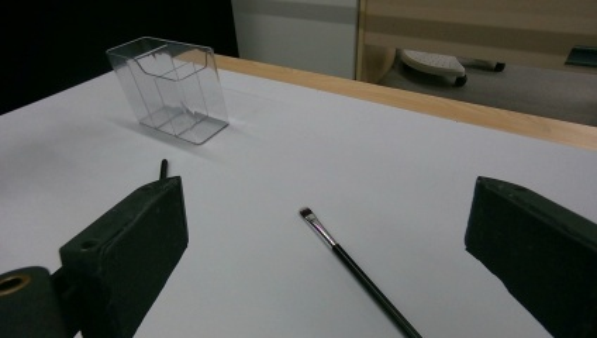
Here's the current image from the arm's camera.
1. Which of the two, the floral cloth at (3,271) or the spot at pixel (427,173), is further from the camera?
I can't tell, because I don't see any floral cloth.
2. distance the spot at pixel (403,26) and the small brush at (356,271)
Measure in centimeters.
137.5 centimetres
